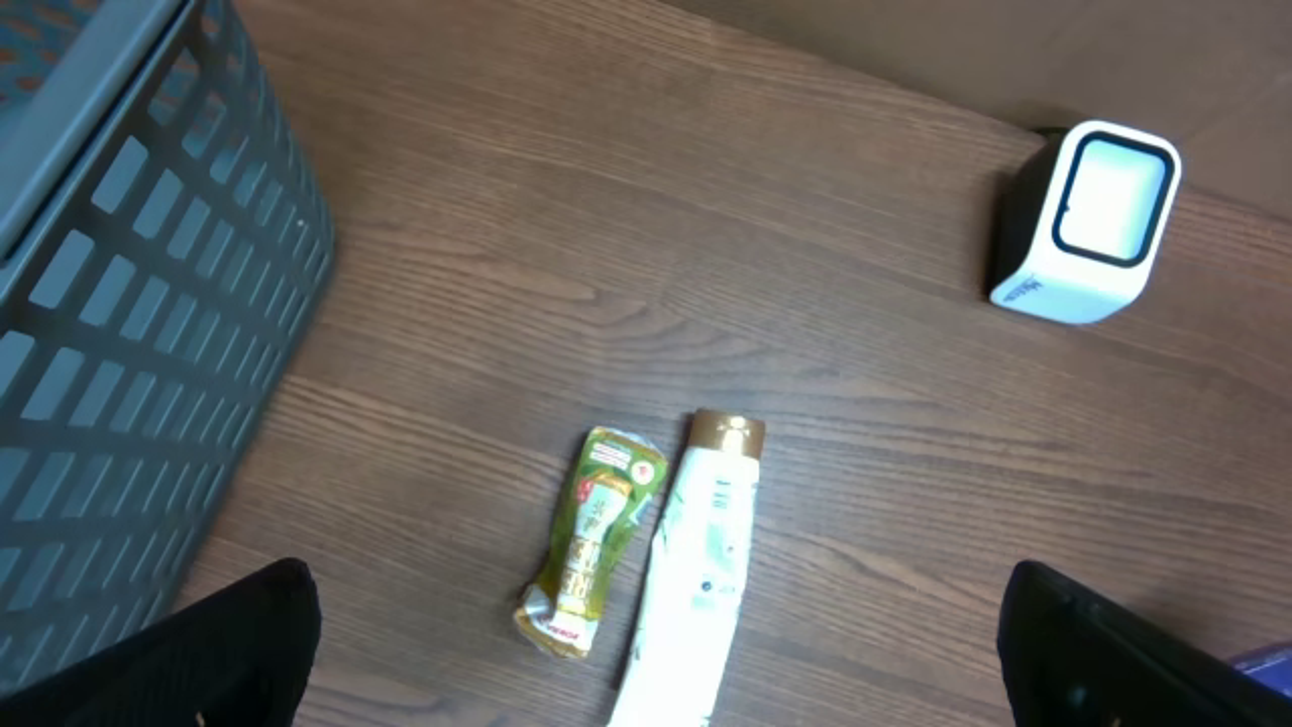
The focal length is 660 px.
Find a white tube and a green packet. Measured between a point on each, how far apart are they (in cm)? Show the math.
White tube: at (689, 586), depth: about 40.5 cm
Green packet: at (592, 536), depth: about 38.3 cm
Difference across the image: about 6.9 cm
Depth difference = 40.5 - 38.3 = 2.2 cm
Straight-line distance = sqrt(difference across the image^2 + depth difference^2) = sqrt(6.9^2 + 2.2^2) = 7.2 cm
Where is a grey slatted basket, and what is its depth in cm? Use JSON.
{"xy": [122, 303], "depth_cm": 24.1}
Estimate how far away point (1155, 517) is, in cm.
48.7
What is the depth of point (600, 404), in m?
0.456
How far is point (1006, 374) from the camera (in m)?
0.497
